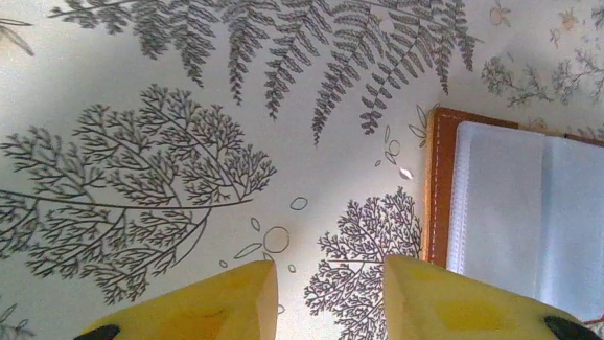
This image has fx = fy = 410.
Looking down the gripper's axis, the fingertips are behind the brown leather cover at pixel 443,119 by 8.0 cm.
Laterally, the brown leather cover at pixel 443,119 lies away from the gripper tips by 4.6 cm to the right.
